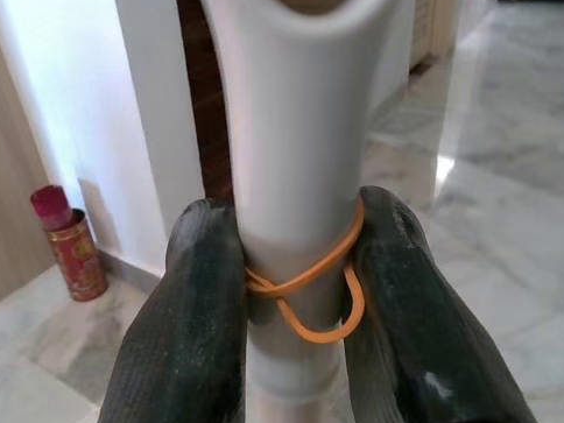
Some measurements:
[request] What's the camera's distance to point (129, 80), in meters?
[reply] ~0.854 m
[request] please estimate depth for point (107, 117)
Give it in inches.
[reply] ~37.0 in
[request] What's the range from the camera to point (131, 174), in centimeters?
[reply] ~99.8 cm
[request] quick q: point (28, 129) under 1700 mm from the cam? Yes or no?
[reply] yes
